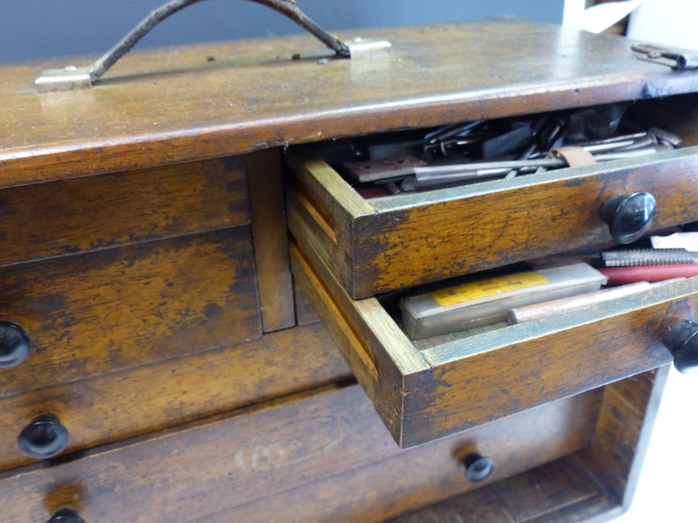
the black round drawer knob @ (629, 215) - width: 22 mm.
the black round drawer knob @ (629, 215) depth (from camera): 364 mm.
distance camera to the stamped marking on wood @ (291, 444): 464 mm.
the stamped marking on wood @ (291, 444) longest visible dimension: 61 mm.
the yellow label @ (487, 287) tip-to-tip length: 48 mm.
